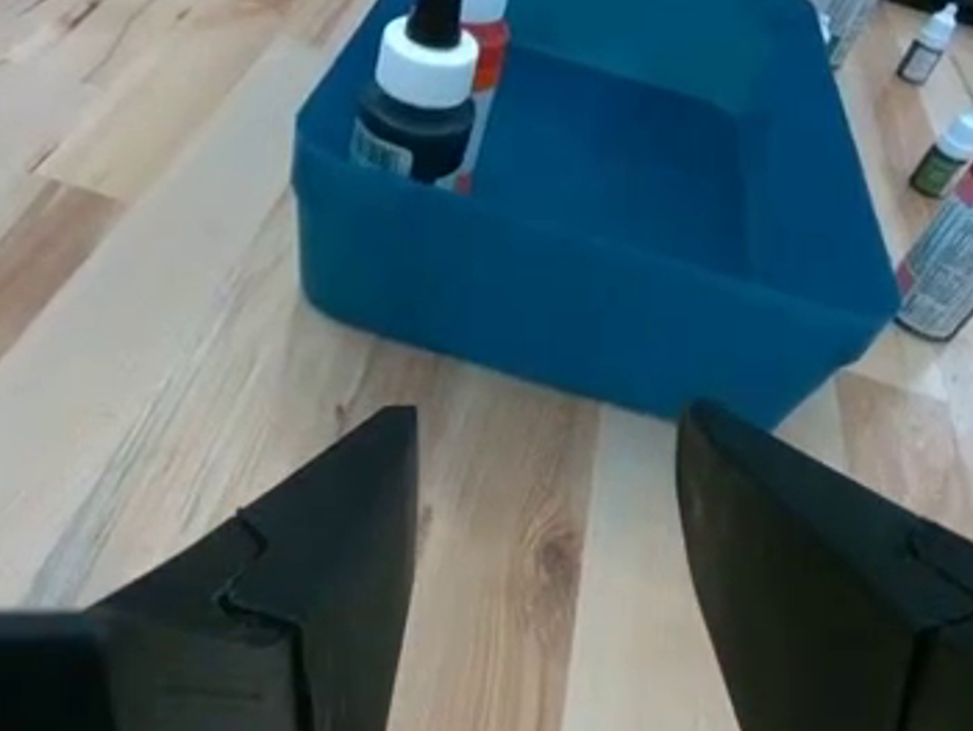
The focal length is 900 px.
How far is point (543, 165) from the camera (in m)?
0.402
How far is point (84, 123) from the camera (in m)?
0.349
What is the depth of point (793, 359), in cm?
26.9
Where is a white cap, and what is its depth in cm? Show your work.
Location: (421, 73)
Edge pixels: (380, 54), (471, 79)
Span in pixels = √((471 − 380)² + (79 − 54)²) = 94 px
Real span ≈ 2.6 cm
Distance = focal length × real span / span in pixels = 900 × 2.6 / 94 = 24.9 cm
